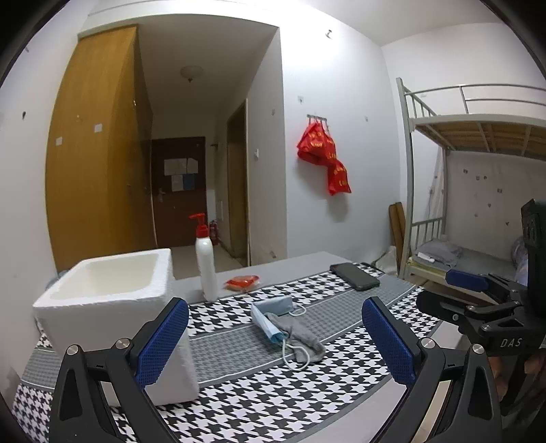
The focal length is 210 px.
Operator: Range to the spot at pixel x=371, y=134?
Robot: 1829 millimeters, roughly.
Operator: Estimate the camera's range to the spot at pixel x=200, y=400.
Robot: Somewhere near 197 millimeters.
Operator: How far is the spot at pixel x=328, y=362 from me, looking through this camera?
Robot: It's 269 millimeters away.
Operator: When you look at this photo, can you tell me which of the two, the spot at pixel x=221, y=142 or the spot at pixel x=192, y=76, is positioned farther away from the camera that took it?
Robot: The spot at pixel x=221, y=142, I'd say.
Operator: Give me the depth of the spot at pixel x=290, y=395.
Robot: That's 213 millimeters.
